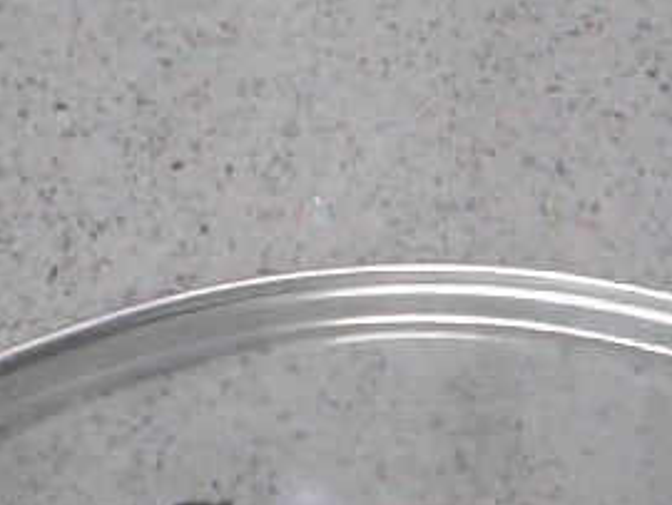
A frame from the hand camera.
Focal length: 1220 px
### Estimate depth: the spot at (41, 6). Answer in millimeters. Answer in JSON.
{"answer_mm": 312}

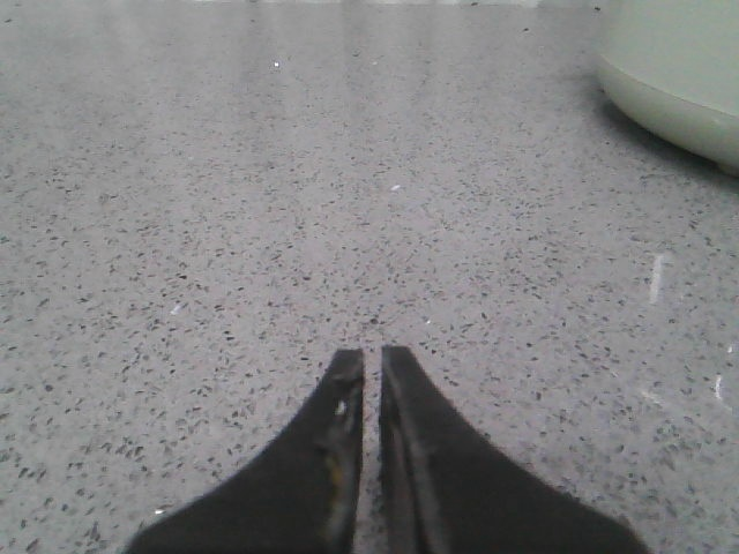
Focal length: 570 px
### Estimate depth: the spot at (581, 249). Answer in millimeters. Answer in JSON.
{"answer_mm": 236}

